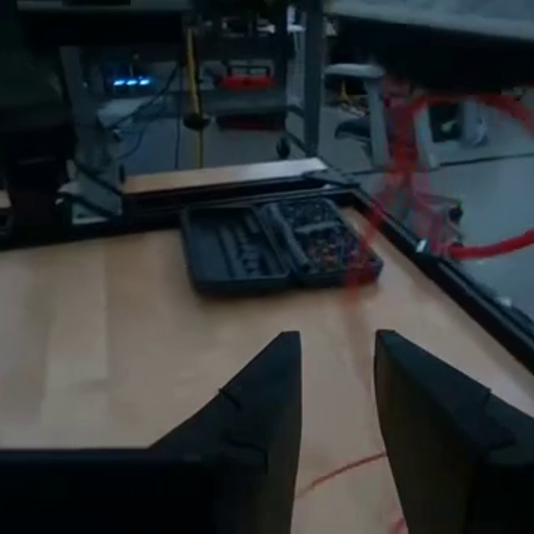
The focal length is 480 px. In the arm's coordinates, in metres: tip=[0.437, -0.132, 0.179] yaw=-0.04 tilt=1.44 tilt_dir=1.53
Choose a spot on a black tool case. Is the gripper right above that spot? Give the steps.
Black tool case: at (275, 244)
Where the gripper would land: below the picture
Offset right in the picture ≈ -0.026 m
Offset up in the picture ≈ 0.354 m
Picture right, in the arm's axes = (cos(yaw), sin(yaw)) = (cos(-0.04), sin(-0.04)) = (0.999, -0.040)
Picture up, in the arm's axes = (-sin(yaw), cos(yaw)) = (0.040, 0.999)
Move = offset right × picture right + offset up × picture up = -0.026 × (0.999, -0.040) + 0.354 × (0.040, 0.999) = (-0.012, 0.355) m
Target = tip + move = (0.437, -0.132) + (-0.012, 0.355) = (0.425, 0.223) m
Distance to move = √((-0.012)² + 0.355²) = 0.355 m
Lined up (within 0.02 m)? 0.355 ≥ 0.02, so no
